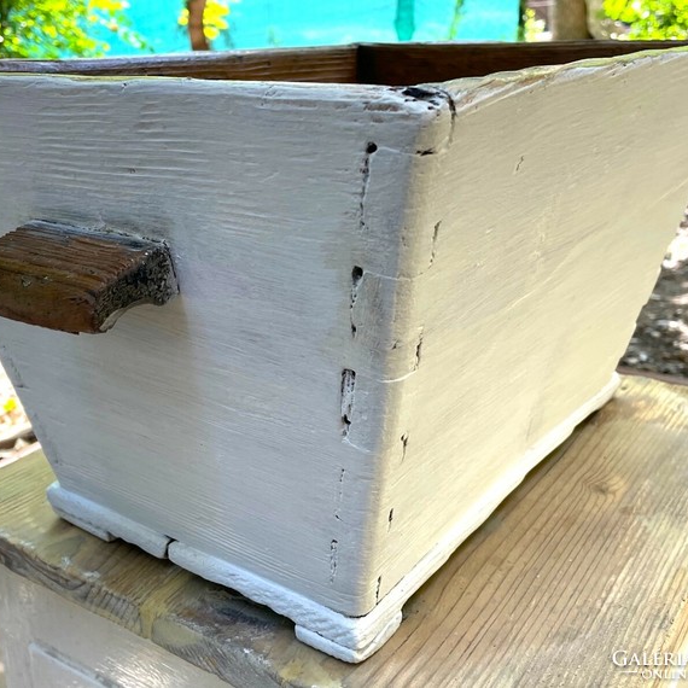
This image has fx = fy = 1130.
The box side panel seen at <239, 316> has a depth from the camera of 55.1 cm.
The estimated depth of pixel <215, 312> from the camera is 55.7 cm.
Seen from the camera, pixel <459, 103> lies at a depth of 48.3 cm.
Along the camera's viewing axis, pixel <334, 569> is 59.1 cm out.
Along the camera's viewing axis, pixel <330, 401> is 54.6 cm out.
